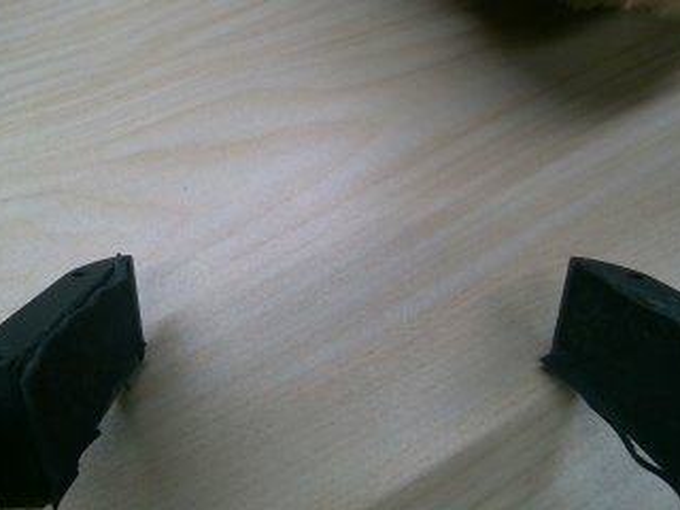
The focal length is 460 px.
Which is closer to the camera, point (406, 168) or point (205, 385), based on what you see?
point (205, 385)

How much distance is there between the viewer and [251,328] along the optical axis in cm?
10.1

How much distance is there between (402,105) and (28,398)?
0.12 metres

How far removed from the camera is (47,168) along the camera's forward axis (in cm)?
11.7

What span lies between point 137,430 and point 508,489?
74 millimetres

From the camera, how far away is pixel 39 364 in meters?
0.06

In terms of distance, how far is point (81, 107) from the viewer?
0.13 meters

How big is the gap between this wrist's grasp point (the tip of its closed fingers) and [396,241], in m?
0.02

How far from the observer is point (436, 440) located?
0.307 ft

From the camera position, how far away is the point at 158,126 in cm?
12.5

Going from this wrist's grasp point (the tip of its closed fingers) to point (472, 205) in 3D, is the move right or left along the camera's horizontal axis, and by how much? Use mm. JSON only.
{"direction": "right", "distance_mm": 32}

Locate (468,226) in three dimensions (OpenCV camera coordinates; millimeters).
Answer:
(32, -7, 117)

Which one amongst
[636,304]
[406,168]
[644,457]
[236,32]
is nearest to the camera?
[636,304]

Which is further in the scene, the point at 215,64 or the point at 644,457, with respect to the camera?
the point at 215,64

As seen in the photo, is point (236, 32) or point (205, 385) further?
point (236, 32)

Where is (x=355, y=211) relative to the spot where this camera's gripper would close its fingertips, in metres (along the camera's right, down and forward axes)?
(0.003, -0.018, 0.003)

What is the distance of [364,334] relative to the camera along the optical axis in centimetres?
10.3

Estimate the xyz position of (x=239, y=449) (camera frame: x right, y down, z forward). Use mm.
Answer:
(-20, 39, 90)

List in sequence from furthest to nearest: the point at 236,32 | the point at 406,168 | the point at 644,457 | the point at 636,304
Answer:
the point at 236,32 > the point at 406,168 > the point at 644,457 > the point at 636,304

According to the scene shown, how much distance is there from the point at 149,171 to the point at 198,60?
0.04 m

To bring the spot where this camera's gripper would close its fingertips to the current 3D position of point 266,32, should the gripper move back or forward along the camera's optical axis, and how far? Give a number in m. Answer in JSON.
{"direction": "forward", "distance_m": 0.031}

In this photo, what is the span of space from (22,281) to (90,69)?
70 millimetres

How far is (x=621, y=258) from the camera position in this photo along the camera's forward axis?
11.5cm

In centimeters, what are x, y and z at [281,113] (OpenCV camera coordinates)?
(-1.7, -4.0, 13.0)

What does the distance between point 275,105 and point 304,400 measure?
82mm

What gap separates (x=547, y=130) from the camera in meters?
0.13

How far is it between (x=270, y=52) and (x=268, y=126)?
0.03 meters
